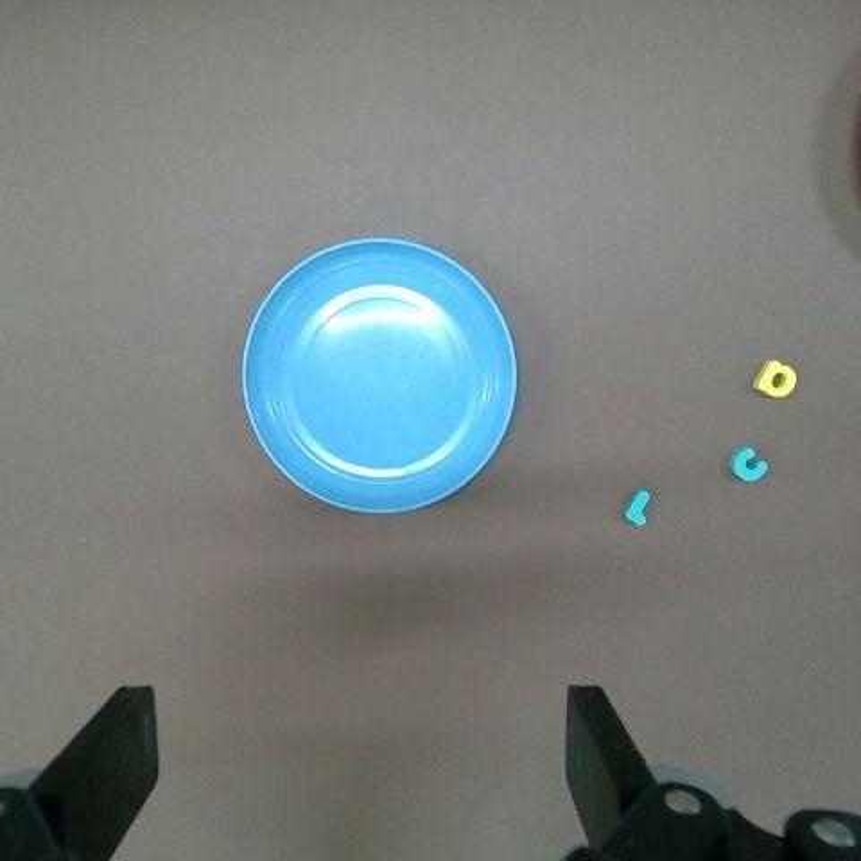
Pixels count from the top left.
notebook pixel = Notebook not visible.
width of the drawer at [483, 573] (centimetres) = Not in frame.
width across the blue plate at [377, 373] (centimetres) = 19.9
